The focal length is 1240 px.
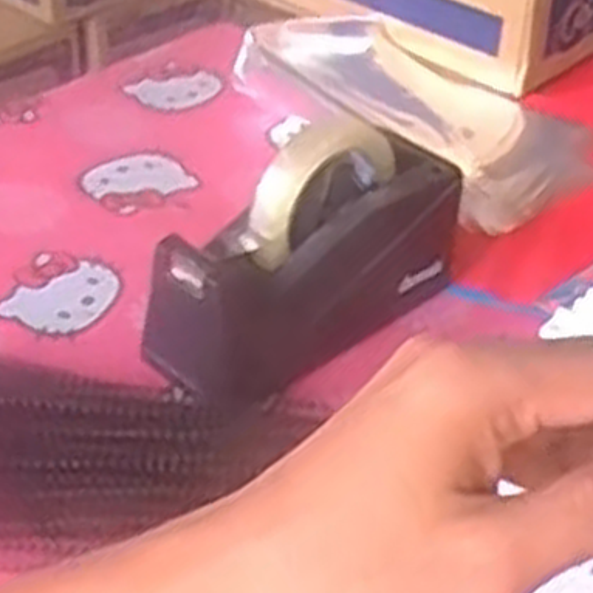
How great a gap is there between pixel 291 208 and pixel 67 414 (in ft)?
0.570

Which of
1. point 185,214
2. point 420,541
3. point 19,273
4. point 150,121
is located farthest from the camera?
point 150,121

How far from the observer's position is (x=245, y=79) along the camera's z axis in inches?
39.73

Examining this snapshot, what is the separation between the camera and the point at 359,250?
28.91 inches

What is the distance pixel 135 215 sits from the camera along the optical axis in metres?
0.889

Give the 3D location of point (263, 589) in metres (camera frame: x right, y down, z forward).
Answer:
(-0.008, 0.069, 0.295)

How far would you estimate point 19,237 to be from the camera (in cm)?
84.3

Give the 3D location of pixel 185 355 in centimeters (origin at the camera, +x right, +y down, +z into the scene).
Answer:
(-6.4, 3.4, 70.9)

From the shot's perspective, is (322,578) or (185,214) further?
(185,214)

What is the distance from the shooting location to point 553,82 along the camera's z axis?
3.504 ft

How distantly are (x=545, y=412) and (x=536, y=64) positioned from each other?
79.7 centimetres

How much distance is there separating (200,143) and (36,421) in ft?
1.234

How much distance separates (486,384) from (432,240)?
18.55 inches

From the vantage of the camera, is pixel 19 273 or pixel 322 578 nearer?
pixel 322 578

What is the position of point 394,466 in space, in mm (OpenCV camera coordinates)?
(23, 41, 295)

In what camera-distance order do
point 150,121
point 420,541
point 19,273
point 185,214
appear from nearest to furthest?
point 420,541 → point 19,273 → point 185,214 → point 150,121

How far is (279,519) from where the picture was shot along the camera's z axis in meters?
0.305

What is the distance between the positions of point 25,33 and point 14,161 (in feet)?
4.433

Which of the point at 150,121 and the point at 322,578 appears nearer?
the point at 322,578

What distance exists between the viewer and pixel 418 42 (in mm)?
1113

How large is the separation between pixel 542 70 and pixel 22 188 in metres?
0.460

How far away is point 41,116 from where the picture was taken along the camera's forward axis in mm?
986

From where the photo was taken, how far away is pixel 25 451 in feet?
2.165
